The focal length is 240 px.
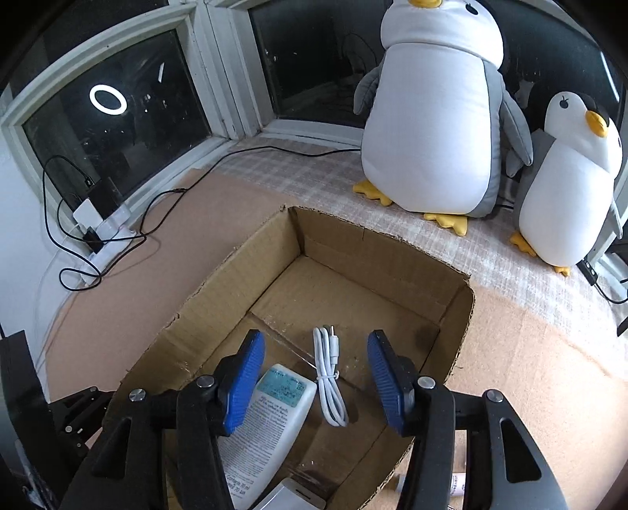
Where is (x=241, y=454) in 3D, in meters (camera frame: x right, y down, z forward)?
(-0.048, 0.118, 0.121)

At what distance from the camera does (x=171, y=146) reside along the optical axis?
412 mm

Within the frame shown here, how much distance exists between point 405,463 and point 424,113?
0.30 m

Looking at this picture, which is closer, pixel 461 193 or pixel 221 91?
pixel 461 193

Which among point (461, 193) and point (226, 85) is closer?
point (461, 193)

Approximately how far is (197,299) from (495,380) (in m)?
0.25

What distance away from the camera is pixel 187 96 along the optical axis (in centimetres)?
37.1

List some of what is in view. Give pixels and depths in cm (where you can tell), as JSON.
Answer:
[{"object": "cardboard box", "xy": [377, 261], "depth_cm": 19.0}, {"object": "coiled white cable", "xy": [330, 377]}]

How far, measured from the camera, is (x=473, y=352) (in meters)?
0.17

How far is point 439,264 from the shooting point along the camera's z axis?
15.0 cm

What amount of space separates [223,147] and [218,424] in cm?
55.5

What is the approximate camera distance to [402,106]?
0.19m

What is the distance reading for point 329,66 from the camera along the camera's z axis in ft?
1.01

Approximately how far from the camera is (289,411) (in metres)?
0.14

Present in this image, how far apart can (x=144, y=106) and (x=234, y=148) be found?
0.773 feet

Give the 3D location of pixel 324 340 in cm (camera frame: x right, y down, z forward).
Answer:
(0.7, 5.0, 17.3)

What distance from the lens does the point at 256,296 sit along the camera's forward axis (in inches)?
8.74

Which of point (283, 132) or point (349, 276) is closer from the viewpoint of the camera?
point (349, 276)
